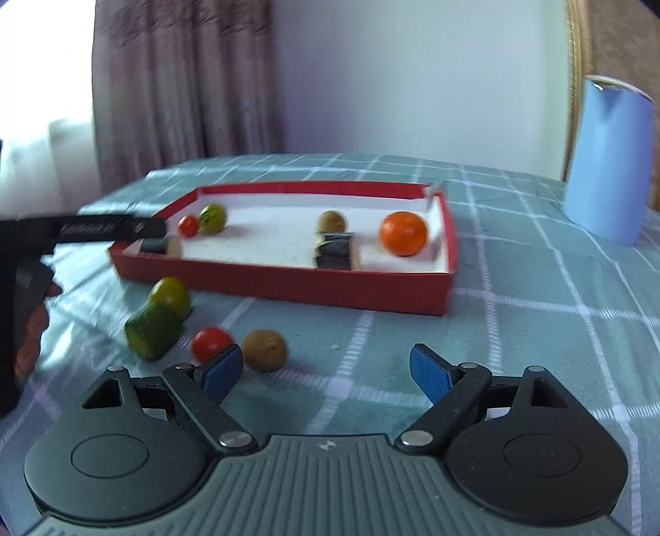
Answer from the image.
Of the spot at pixel [398, 297] and the spot at pixel [524, 178], the one in front from the camera's view is the spot at pixel [398, 297].
Between the spot at pixel [201, 371] and the spot at pixel [163, 155], the nearer to the camera turns out to be the spot at pixel [201, 371].
In this image, the depth of the spot at pixel [508, 321] is roughly 7.7 inches.
